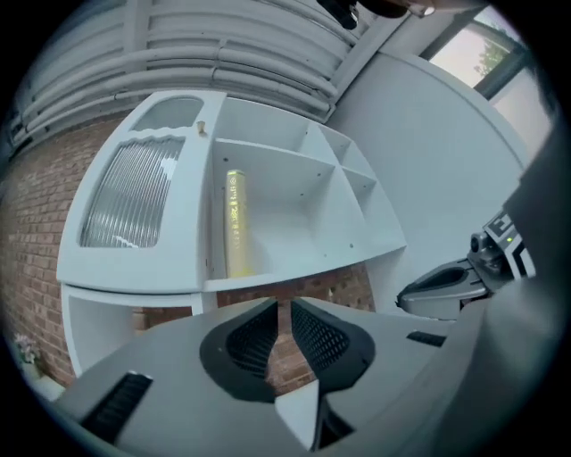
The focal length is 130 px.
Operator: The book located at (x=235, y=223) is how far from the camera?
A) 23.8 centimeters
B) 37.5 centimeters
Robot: A) 23.8 centimeters
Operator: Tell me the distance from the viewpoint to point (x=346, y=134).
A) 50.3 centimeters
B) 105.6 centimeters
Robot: B) 105.6 centimeters
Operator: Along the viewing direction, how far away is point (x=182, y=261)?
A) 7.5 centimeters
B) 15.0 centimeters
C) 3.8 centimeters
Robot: B) 15.0 centimeters
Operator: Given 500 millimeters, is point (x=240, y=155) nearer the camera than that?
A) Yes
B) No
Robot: A) Yes
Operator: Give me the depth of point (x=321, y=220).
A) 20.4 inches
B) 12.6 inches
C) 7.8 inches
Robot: A) 20.4 inches
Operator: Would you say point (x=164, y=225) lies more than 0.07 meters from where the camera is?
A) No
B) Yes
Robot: B) Yes
